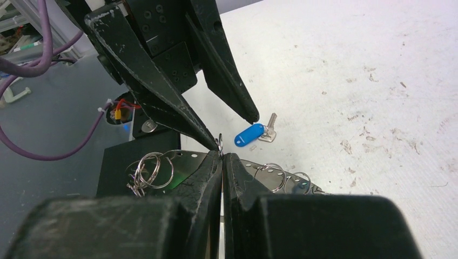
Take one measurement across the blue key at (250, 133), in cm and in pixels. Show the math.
True span ≈ 5.1 cm
Edges: (235, 144), (263, 126)
Apparent span = √((263 − 235)² + (144 − 126)²) = 33 px
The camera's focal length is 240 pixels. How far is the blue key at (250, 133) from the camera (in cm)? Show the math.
Distance = focal length × true span / apparent span = 240 × 5.1 / 33 = 37.1 cm
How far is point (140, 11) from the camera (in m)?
0.162
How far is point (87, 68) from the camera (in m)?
0.602
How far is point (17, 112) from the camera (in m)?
0.556
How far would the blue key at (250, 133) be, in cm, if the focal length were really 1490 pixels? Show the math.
Distance = focal length × true span / apparent span = 1490 × 5.1 / 33 = 230.3 cm
